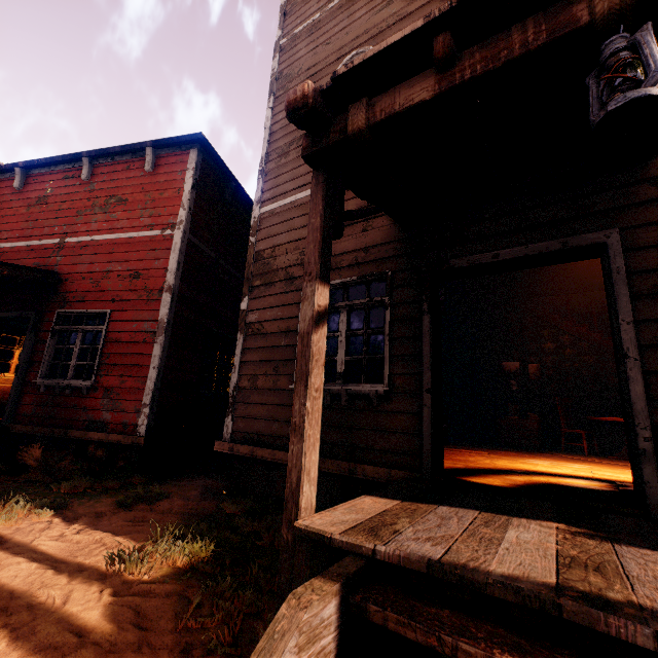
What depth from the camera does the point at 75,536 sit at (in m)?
3.16

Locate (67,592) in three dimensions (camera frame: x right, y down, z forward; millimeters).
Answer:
(-1842, 1857, 2316)

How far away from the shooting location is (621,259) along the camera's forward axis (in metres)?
2.81

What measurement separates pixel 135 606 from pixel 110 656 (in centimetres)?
37

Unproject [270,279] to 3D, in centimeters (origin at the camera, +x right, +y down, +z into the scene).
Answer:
(-95, -82, 539)

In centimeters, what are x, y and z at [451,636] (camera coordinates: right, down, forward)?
(45, 112, 120)

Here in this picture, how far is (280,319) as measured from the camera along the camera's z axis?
5070 millimetres

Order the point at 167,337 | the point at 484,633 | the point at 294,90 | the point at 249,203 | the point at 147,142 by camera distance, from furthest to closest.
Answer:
the point at 249,203 > the point at 147,142 > the point at 167,337 > the point at 294,90 > the point at 484,633

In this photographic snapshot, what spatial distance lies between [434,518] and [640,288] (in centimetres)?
260

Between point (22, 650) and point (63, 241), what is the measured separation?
26.1ft

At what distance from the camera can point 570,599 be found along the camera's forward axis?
1189 millimetres

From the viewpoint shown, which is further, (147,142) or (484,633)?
(147,142)

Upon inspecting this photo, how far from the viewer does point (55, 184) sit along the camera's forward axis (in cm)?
800

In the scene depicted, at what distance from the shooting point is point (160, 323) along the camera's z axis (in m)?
6.22

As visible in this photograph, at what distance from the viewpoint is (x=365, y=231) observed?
14.9ft

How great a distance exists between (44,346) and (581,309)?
13450 mm

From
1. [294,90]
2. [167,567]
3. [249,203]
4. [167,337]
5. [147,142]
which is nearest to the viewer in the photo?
[294,90]

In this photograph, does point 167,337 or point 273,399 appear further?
point 167,337

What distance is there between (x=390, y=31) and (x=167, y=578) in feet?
24.5

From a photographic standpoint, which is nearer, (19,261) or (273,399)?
(273,399)

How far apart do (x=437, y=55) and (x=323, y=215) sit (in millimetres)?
1132

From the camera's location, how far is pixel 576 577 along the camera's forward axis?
1371 mm

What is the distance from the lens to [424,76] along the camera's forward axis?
6.45ft
